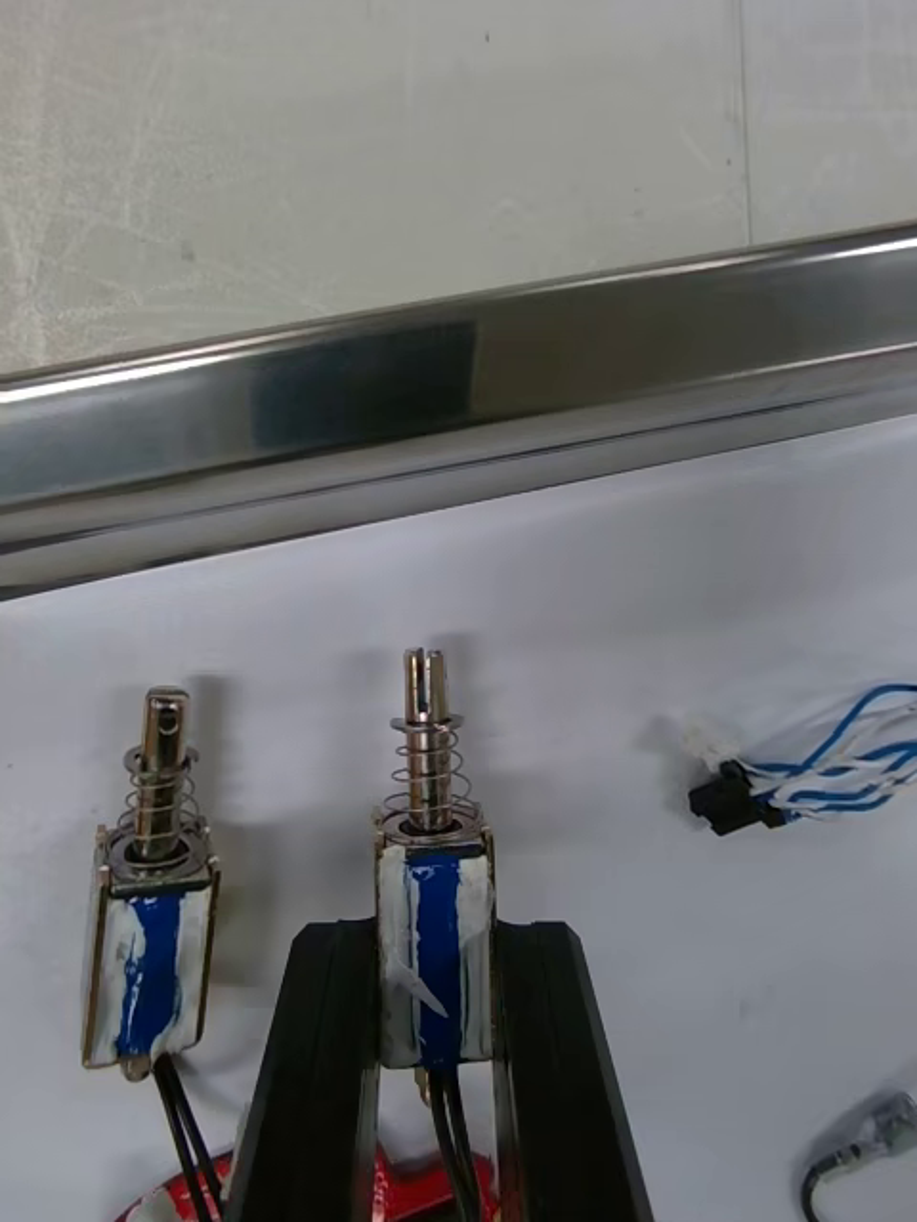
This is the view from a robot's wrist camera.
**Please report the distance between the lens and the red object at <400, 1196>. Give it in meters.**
Its depth is about 0.13 meters.

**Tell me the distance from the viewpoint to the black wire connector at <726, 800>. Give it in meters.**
It's about 0.12 meters away.

